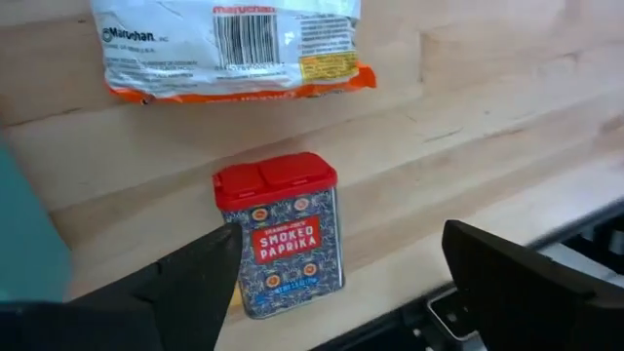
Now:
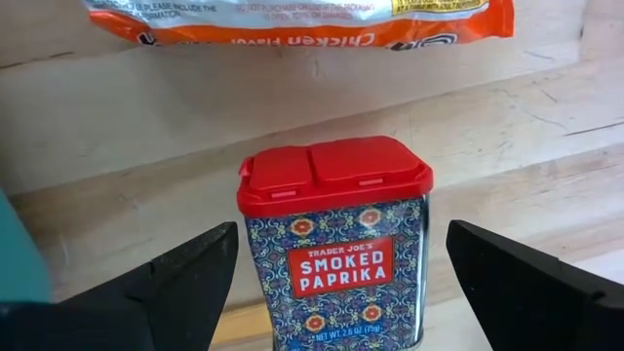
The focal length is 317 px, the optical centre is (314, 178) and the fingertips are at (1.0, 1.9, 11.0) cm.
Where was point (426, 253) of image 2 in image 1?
[339, 223]
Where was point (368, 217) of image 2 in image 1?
[299, 204]
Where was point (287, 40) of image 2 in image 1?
[240, 99]
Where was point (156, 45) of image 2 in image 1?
[149, 104]
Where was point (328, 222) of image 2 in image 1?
[275, 210]
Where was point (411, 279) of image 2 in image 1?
[332, 242]
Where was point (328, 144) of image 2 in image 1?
[270, 160]
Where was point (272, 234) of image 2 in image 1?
[241, 221]
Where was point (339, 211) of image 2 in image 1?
[282, 202]
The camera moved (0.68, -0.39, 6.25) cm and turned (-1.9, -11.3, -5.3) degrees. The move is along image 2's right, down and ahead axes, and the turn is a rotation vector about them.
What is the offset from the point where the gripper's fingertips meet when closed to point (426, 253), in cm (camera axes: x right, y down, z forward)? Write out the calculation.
In image 1: (339, 223)
Lens distortion: small
Without the rotation = (339, 223) rotated by (1.9, 11.3, 5.3) degrees = (399, 219)
Shift in y = 219 - 253 = -34 px
Pixels from centre = 219 - 178 = 41 px
Depth = (focal length · move down - pixels from centre · move ahead) / shift = (317 · (-0.39) - 41 · 6.25) / (-34) = (-123.63 - 256.25) / (-34) = -379.88 / (-34) = 11.2 cm
Right of the camera = (x - centre x) · depth / focal length = (426 - 314) · 11.2 / 317 = 4.0 cm
Down from the camera = (y - centre y) · depth / focal length = (253 - 178) · 11.2 / 317 = 2.6 cm
From the fingertips = (right, down, depth) - fingertips = (4.0, 2.6, 11.2) - (1.0, 1.9, 11.0) = (3.0, 0.7, 0.2) cm
Between the fingers? maybe
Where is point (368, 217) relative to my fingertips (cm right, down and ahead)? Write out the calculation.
In image 1: (299, 204)
Lens distortion: small
Without the rotation = (299, 204) rotated by (1.9, 11.3, 5.3) degrees = (360, 195)
Shift in y = 195 - 217 = -22 px
Pixels from centre = 195 - 178 = 17 px
Depth = (focal length · move down - pixels from centre · move ahead) / shift = (317 · (-0.39) - 17 · 6.25) / (-22) = (-123.63 - 106.25) / (-22) = -229.88 / (-22) = 10.4 cm
Right of the camera = (x - centre x) · depth / focal length = (368 - 314) · 10.4 / 317 = 1.8 cm
Down from the camera = (y - centre y) · depth / focal length = (217 - 178) · 10.4 / 317 = 1.3 cm
From the fingertips = (right, down, depth) - fingertips = (1.8, 1.3, 10.4) - (1.0, 1.9, 11.0) = (0.8, -0.6, -0.6) cm
Between the fingers? yes
